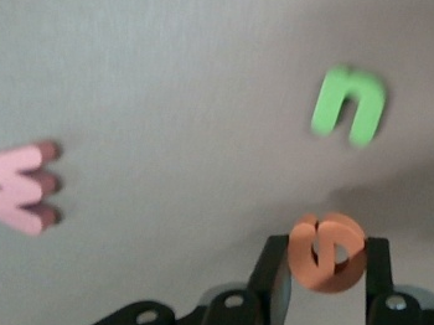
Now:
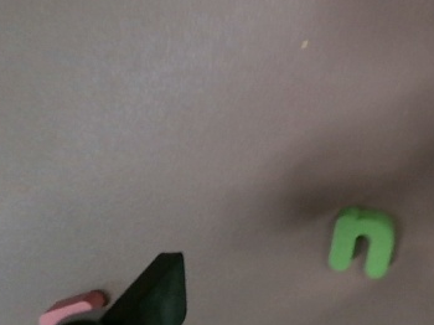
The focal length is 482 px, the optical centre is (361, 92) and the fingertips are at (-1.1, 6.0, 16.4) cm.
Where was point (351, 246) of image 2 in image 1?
[337, 107]
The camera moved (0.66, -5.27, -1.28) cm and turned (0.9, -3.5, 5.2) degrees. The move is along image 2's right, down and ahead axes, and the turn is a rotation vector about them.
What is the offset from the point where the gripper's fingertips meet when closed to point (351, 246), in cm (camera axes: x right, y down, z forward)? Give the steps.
Match in image 1: (337, 107)
Lens distortion: small
With the camera's turn undone = (337, 107) rotated by (-0.9, 3.5, -5.2) degrees = (368, 115)
Shift in y = 115 − 246 = -131 px
Pixels from centre = 115 − 92 = 23 px
Depth = (focal length × move down − pixels from centre × move ahead) ÷ shift = (482 × (-5.27) − 23 × (-1.28)) ÷ (-131) = (-2540.14 − (-29.44)) ÷ (-131) = -2510.7 ÷ (-131) = 19.2 cm
Right of the camera = (x − centre x) × depth ÷ focal length = (351 − 361) × 19.2 ÷ 482 = -0.4 cm
Down from the camera = (y − centre y) × depth ÷ focal length = (246 − 92) × 19.2 ÷ 482 = 6.1 cm
From the fingertips = (right, down, depth) − fingertips = (-0.4, 6.1, 19.2) − (-1.1, 6.0, 16.4) = (0.7, 0.1, 2.8) cm
Between the fingers? no
